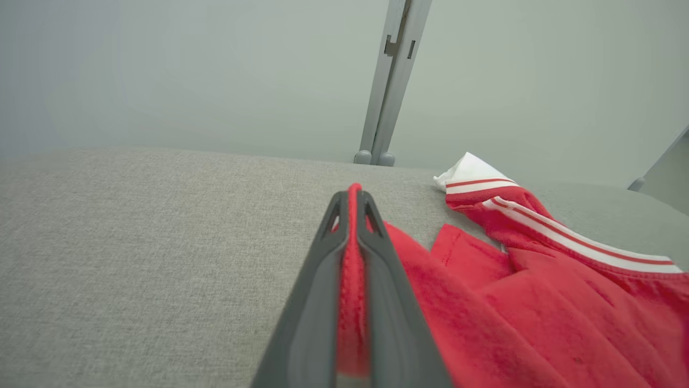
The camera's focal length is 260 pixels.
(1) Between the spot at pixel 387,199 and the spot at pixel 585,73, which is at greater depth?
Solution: The spot at pixel 585,73.
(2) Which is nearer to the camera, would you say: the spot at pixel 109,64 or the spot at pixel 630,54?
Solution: The spot at pixel 109,64.
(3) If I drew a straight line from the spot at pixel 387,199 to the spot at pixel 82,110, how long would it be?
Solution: 630 mm.
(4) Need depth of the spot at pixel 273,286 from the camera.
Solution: 190 mm.
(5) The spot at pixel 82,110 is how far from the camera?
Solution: 499 mm.
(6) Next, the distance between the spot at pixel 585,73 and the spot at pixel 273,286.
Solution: 802 mm.
